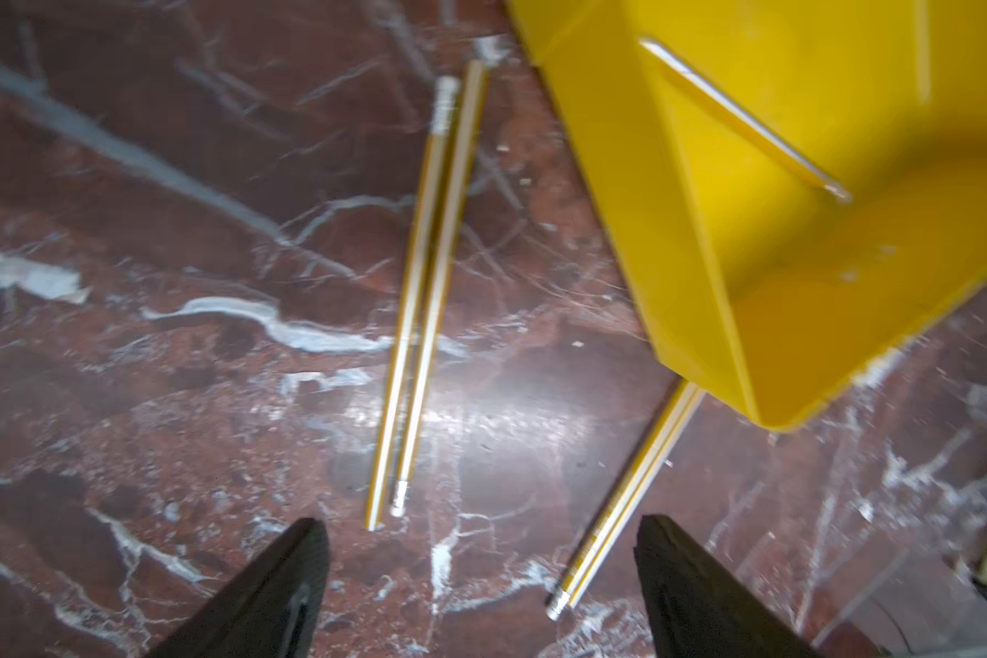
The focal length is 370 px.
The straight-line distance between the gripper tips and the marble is one hundred fifty-five millimetres.
